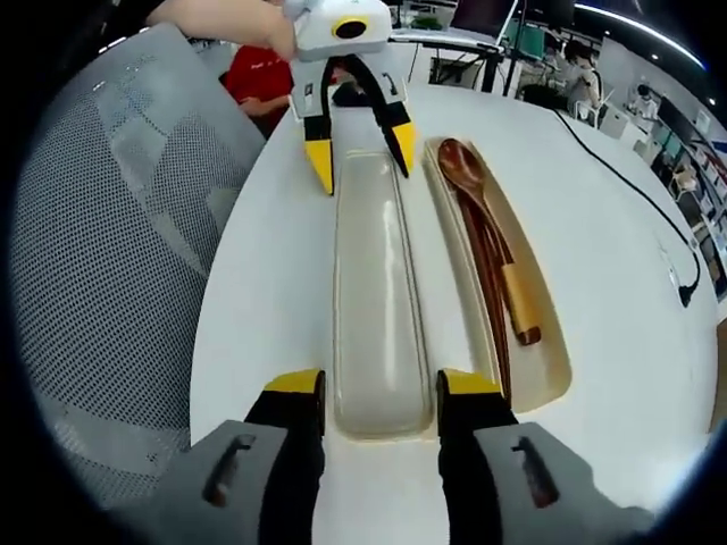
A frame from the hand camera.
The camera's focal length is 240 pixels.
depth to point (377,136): 26 cm
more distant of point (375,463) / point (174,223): point (174,223)
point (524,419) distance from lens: 10 cm
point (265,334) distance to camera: 14 cm
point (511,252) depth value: 15 cm
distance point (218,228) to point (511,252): 26 cm
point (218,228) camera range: 20 cm
